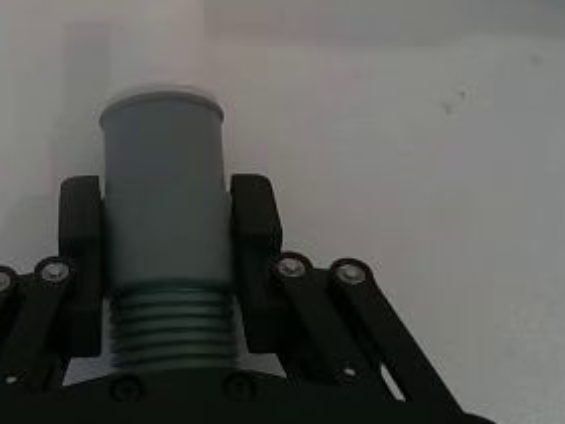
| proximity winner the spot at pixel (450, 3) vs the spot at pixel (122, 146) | The spot at pixel (122, 146) |
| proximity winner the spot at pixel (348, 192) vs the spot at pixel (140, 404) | The spot at pixel (140, 404) |
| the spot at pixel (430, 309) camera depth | 17.2 cm |
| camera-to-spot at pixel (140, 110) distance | 15.4 cm |
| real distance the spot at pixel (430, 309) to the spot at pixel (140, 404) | 7.9 cm |
